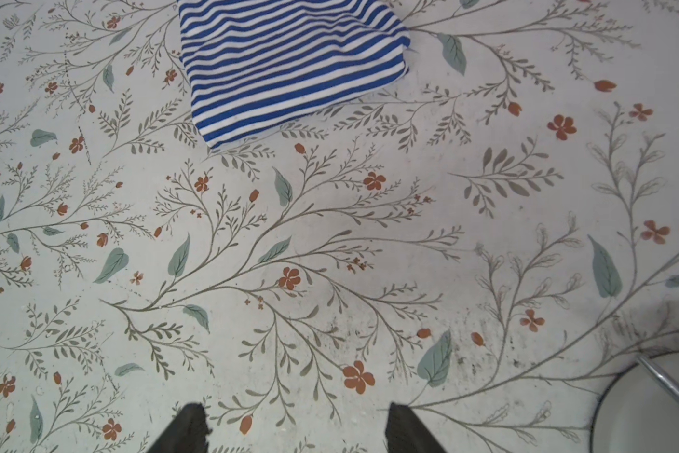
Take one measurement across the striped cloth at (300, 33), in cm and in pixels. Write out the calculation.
Actual size ≈ 17.4 cm
Edges: (182, 53), (397, 17)
Size in the image = √((397 − 182)² + (53 − 17)²) = 218 px
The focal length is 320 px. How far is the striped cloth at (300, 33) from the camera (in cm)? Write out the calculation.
Distance = focal length × actual size ÷ size in the image = 320 × 17.4 ÷ 218 = 25.5 cm
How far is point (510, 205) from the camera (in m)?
0.214
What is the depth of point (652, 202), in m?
0.197
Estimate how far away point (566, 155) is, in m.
0.214
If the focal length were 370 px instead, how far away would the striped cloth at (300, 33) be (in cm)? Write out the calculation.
Distance = focal length × actual size ÷ size in the image = 370 × 17.4 ÷ 218 = 29.5 cm
